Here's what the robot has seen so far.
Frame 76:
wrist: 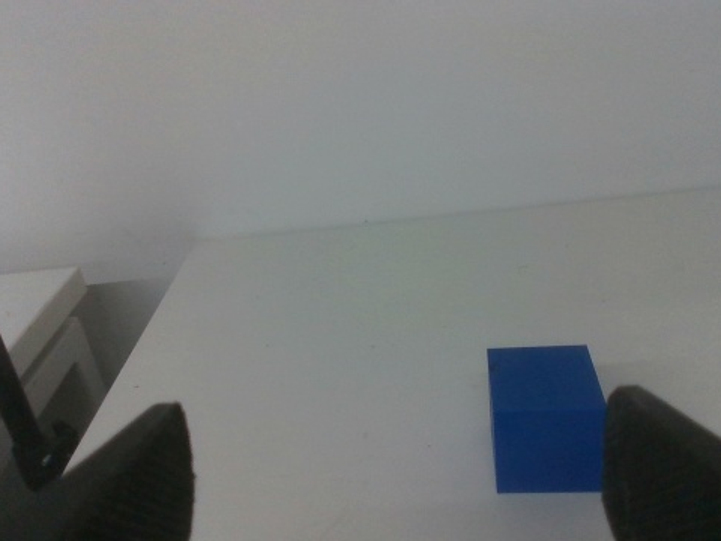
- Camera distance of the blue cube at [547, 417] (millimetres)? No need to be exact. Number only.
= 301
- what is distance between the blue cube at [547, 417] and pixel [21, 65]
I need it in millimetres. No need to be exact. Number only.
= 538
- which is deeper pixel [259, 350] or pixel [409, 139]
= pixel [409, 139]
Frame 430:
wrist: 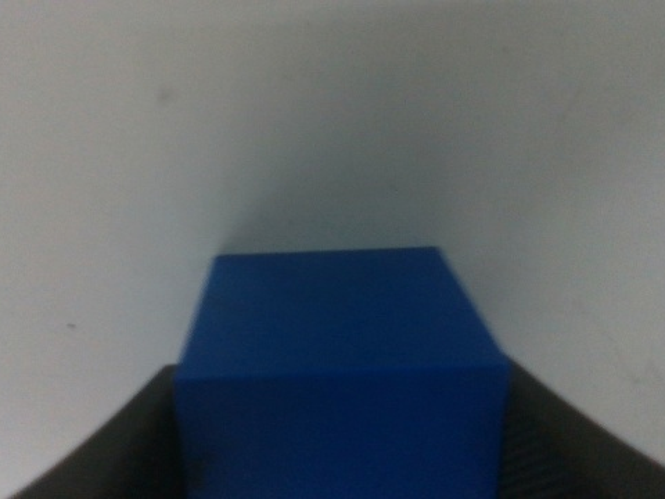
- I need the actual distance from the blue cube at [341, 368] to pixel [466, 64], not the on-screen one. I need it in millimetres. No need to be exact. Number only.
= 73
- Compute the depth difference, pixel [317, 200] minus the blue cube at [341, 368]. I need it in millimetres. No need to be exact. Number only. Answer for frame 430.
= 45
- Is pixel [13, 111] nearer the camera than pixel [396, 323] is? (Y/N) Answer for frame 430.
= N
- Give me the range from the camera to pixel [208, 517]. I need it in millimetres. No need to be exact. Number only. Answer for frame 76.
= 350
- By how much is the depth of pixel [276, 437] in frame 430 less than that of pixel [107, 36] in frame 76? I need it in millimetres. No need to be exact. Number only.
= 491
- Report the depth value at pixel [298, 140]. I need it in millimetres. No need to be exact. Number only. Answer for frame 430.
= 135
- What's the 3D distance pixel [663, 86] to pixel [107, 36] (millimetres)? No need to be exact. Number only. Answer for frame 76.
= 475
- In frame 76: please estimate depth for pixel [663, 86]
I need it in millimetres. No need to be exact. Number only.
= 579
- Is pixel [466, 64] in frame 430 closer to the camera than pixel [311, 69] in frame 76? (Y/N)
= Y
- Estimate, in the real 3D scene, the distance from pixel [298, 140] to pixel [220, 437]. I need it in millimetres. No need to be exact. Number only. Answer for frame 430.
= 67
